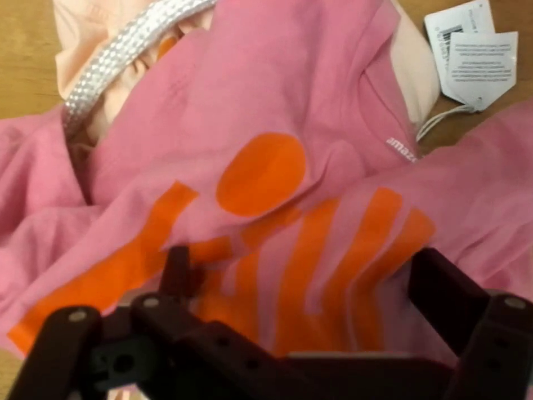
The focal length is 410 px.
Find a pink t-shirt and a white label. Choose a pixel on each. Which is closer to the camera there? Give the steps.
Pink t-shirt: pixel (250, 166), depth ≈ 16.4 cm
White label: pixel (483, 52), depth ≈ 20.8 cm
Compare the depths: 16.4 < 20.8
Closer to the camera: pink t-shirt
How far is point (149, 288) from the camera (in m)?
0.154
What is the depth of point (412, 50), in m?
0.208
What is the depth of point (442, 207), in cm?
14.7
